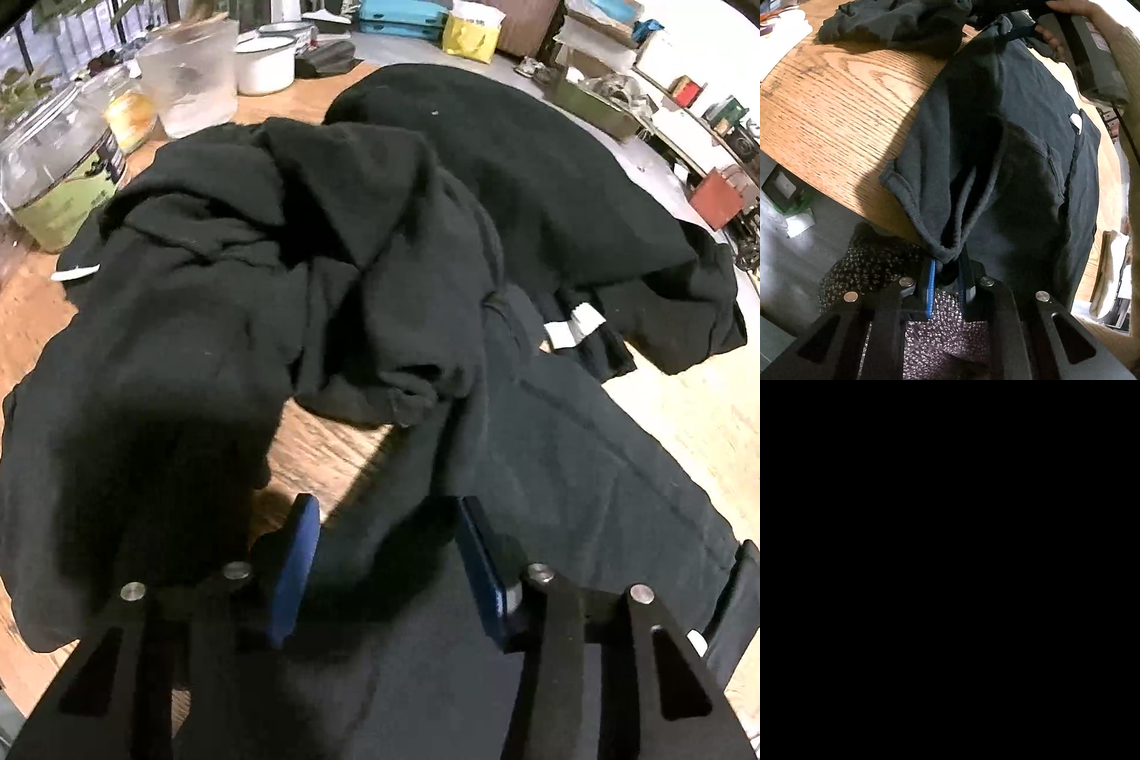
[request] Does the round oak-grain wooden table near [839, 112] sit beyond the 7 cm mark from the camera? Answer yes or no.
[reply] Yes.
[request] Any idea how far the dark grey cotton garment near [1005, 139] is from the round oak-grain wooden table near [839, 112] (centimetres)?
[reply] 14.0 cm.
[request] How far do you reckon pixel [965, 53] is from pixel [818, 86] (centimetres)?
[reply] 14.9 cm.
[request] Camera-to-pixel [927, 92] range (centimetres)?
[reply] 13.8 cm.
[request] what is distance of the dark grey cotton garment near [1005, 139] to the camera
Measure in centimetres.
[reply] 14.9 cm.
[request] Next, the distance between pixel [927, 92] and pixel [923, 172]. Measure in centimetres.
[reply] 7.3 cm.
[request] What's the 3D distance pixel [1070, 190] to pixel [1003, 115] (centimetres)?
[reply] 14.6 cm.
[request] Pixel [965, 53] or pixel [1070, 190], which one's closer?
[reply] Pixel [965, 53].
